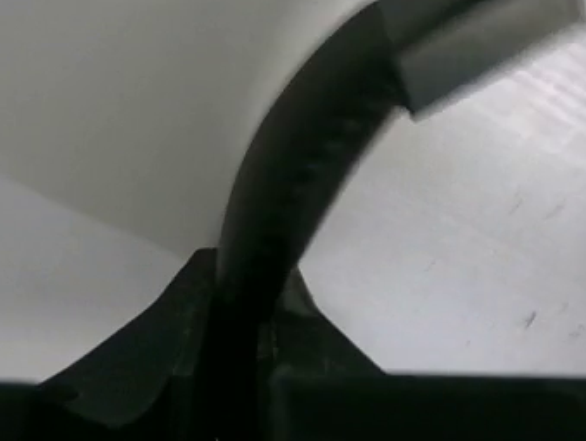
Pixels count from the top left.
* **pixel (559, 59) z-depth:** 136 mm.
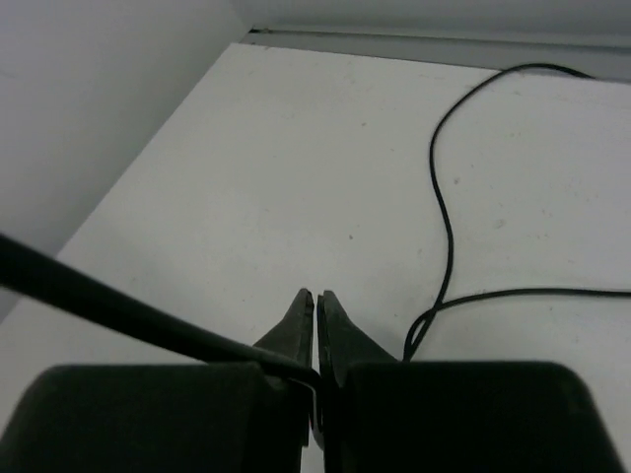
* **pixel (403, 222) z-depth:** 264 mm.
